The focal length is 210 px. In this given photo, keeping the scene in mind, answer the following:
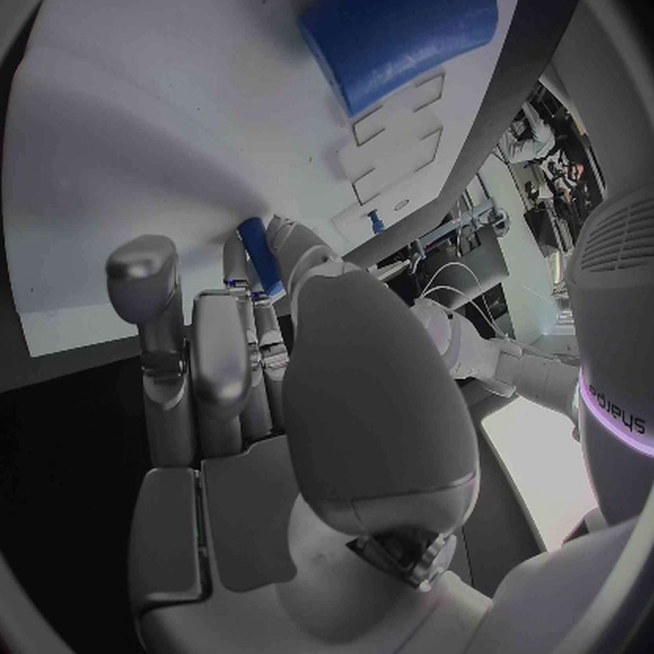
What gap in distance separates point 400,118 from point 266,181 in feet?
0.26

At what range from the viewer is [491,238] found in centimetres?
121.7

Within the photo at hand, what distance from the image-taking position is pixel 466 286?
133.7 cm

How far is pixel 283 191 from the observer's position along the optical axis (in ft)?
0.39

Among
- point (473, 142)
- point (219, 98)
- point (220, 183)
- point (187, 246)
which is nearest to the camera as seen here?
point (219, 98)

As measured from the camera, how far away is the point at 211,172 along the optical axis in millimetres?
70

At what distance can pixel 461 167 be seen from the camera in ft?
0.78

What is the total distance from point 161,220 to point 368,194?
5.20 inches

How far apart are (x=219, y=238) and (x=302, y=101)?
79 mm

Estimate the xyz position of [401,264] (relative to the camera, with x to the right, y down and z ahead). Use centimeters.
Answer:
(57.4, -37.2, 153.1)

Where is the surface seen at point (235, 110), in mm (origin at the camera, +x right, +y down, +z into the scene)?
(-34, -66, 58)

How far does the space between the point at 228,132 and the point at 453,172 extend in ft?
1.01

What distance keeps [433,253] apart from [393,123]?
1627 millimetres

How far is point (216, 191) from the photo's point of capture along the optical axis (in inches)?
3.15

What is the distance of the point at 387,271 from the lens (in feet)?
4.93

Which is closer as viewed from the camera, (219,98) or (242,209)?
(219,98)

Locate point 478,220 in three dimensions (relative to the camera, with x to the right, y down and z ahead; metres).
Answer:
(1.127, -0.597, 1.254)

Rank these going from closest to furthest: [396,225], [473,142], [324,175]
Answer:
1. [324,175]
2. [473,142]
3. [396,225]

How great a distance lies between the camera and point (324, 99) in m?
0.07

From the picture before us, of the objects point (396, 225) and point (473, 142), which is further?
point (396, 225)

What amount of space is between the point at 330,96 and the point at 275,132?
1.15 inches

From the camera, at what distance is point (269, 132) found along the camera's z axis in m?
0.08

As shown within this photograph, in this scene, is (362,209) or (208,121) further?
(362,209)
